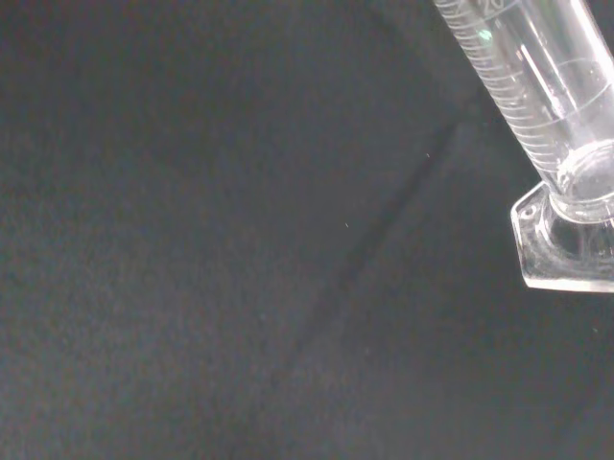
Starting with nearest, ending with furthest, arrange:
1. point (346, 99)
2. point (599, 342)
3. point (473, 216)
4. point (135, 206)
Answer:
point (135, 206) < point (346, 99) < point (473, 216) < point (599, 342)

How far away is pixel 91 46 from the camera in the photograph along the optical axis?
0.813ft

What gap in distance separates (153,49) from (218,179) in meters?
0.065

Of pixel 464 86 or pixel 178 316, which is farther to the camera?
pixel 464 86

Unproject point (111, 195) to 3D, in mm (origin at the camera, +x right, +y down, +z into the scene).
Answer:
(-89, -16, 264)

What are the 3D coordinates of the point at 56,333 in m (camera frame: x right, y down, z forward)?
(-0.115, 0.046, 0.267)

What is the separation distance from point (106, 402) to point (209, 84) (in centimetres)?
15.9

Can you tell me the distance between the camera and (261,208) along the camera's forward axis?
0.295 metres

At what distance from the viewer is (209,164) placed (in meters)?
0.279

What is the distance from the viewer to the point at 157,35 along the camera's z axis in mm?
257

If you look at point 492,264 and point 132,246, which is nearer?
point 132,246

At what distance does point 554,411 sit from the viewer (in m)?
0.417

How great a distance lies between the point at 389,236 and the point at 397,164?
41 mm

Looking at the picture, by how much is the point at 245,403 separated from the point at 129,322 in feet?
0.259

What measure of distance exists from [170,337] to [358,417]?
127mm

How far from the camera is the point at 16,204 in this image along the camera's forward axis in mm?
250

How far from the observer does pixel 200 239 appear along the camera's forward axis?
0.286 metres

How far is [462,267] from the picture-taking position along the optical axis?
1.170ft

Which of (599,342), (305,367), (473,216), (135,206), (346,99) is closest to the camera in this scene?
(135,206)

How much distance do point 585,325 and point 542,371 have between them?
45 millimetres

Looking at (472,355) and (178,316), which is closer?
(178,316)

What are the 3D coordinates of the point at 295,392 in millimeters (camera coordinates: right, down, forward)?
(-8, 90, 326)

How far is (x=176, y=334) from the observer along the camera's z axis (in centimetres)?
29.1
